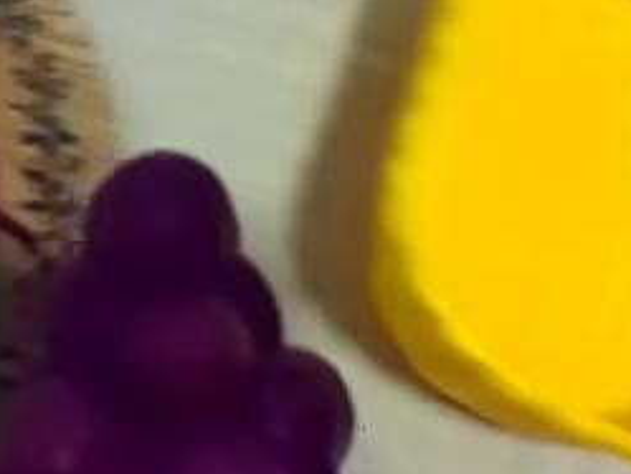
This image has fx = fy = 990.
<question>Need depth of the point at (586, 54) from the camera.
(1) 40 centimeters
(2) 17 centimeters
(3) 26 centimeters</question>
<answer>1</answer>
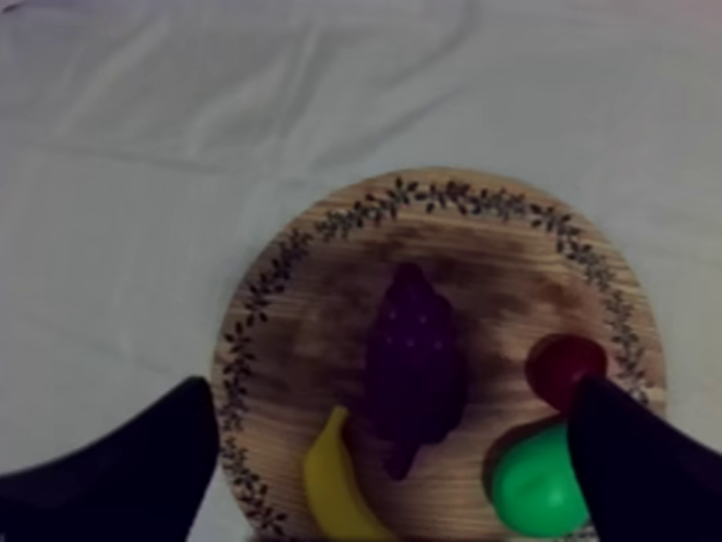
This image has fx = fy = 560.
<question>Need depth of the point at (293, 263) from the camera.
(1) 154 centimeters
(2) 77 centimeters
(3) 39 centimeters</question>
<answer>3</answer>
